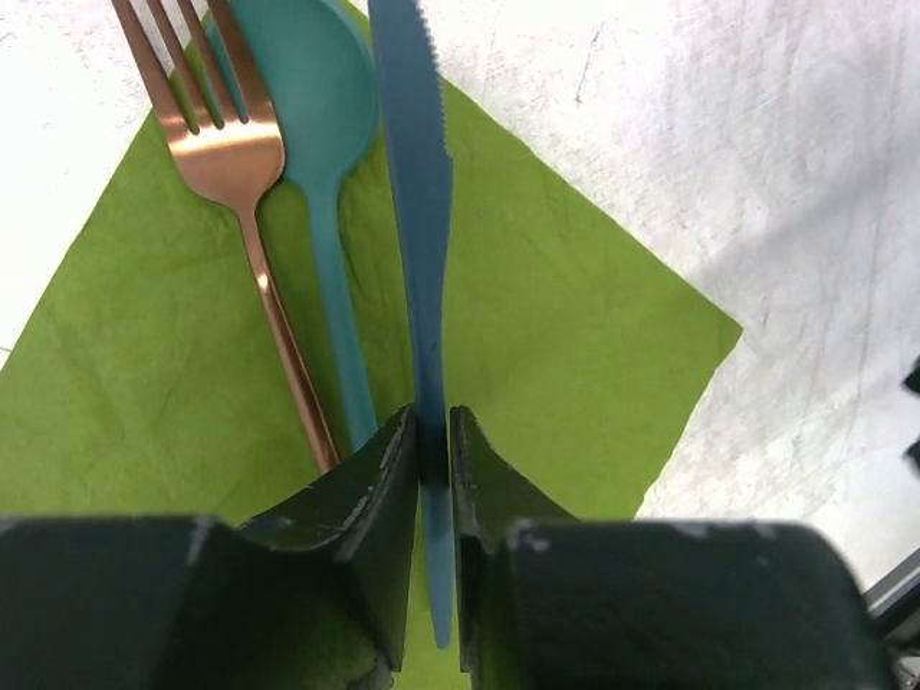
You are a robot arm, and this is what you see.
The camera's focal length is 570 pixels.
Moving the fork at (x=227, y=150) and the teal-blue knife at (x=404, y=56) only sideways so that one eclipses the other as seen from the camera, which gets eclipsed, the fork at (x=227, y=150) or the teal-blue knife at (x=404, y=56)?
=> the fork
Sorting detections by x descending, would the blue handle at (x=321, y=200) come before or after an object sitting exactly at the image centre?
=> after
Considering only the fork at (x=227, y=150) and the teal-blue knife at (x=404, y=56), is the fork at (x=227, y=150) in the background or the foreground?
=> the background
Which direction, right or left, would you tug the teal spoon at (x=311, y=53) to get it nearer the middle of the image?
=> right
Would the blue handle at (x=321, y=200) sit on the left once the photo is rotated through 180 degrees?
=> no
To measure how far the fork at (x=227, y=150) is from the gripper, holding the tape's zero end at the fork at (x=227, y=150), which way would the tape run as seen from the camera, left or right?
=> right
